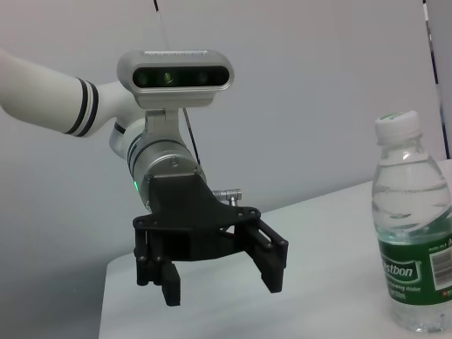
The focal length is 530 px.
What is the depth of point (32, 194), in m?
0.831
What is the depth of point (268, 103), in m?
0.842
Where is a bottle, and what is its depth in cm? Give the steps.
Location: (413, 207)
Edges: (394, 114), (435, 331)
Apparent size = sqrt((435 - 394)^2 + (331 - 114)^2) = 221 px
Physical size ≈ 17.8 cm
Depth = focal length * physical size / apparent size = 530 * 17.8 / 221 = 42.7 cm
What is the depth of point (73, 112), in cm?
49.3
